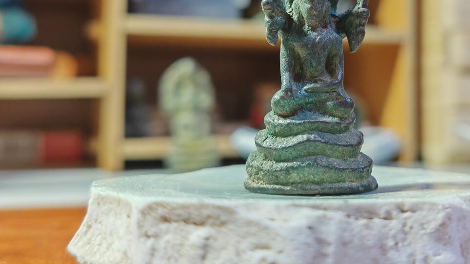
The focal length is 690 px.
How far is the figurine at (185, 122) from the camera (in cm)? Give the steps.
Edges: (181, 58), (197, 169)
Physical size ≈ 5.5 cm
Apparent size = sqrt((197 - 181)^2 + (169 - 58)^2) = 112 px
Distance = focal length * physical size / apparent size = 690 * 5.5 / 112 = 33.9 cm
